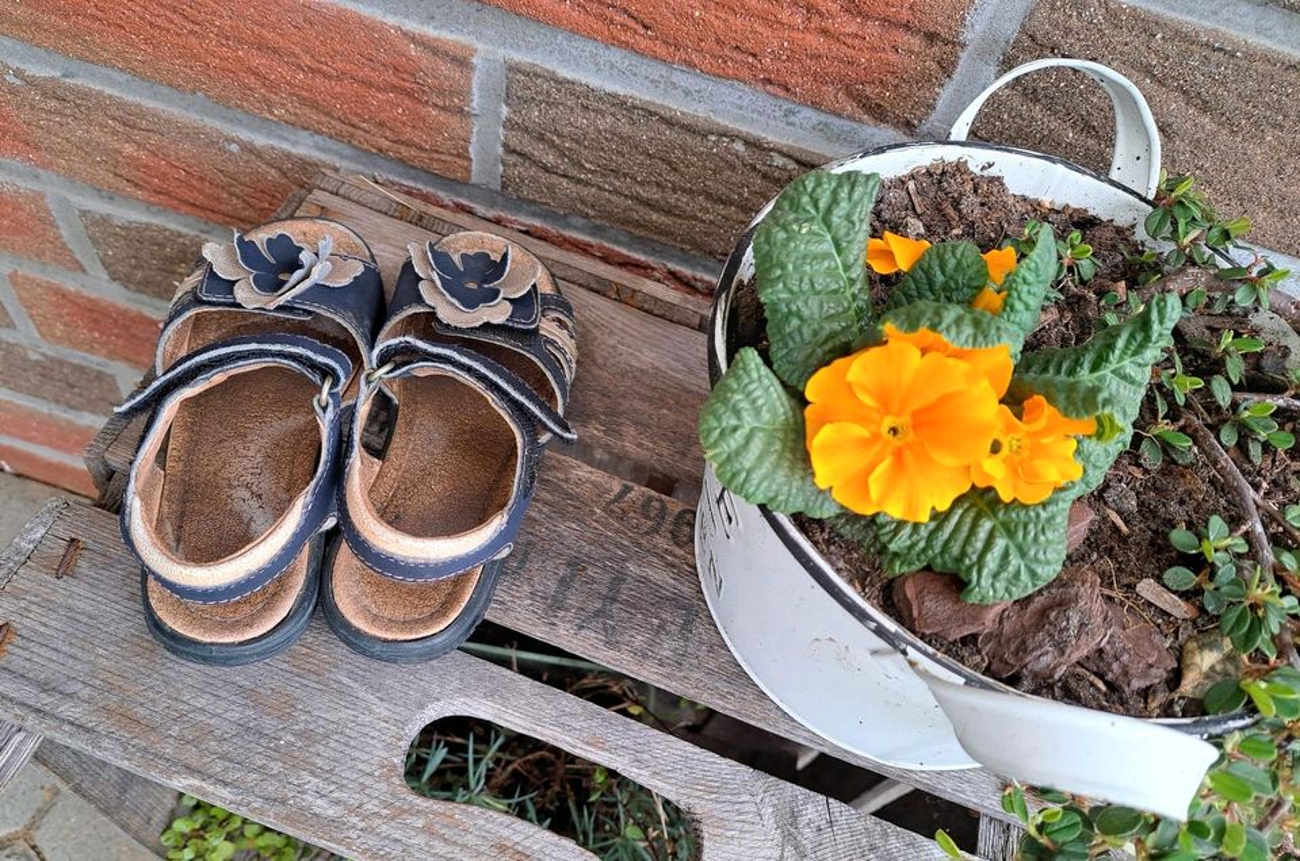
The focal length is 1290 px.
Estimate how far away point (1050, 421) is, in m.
0.388
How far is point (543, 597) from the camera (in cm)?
51.8
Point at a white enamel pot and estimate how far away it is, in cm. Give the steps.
Pixel: (870, 645)
Edges: (929, 769), (978, 98)
Span in the image = √((978 - 929)² + (769 - 98)²) = 673 px
True span ≈ 23.4 cm
Depth = focal length × true span / span in the image = 1290 × 23.4 / 673 = 44.9 cm
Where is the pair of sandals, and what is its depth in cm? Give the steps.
Pixel: (341, 442)
Edges: (155, 636), (524, 251)
Span in the image = √((524 - 155)² + (636 - 251)²) = 533 px
True span ≈ 21.9 cm
Depth = focal length × true span / span in the image = 1290 × 21.9 / 533 = 53.0 cm
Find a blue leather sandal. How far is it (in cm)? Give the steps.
Pixel: (248, 437)
Edges: (199, 661), (297, 218)
Span in the image = √((297 - 199)² + (661 - 218)²) = 454 px
True span ≈ 18.5 cm
Depth = focal length × true span / span in the image = 1290 × 18.5 / 454 = 52.6 cm
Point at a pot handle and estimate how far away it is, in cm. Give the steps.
Pixel: (1075, 747)
Edges: (913, 669), (1200, 783)
Span in the image = √((1200 - 913)² + (783 - 669)²) = 309 px
True span ≈ 8.7 cm
Depth = focal length × true span / span in the image = 1290 × 8.7 / 309 = 36.3 cm
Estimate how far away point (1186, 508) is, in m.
0.458
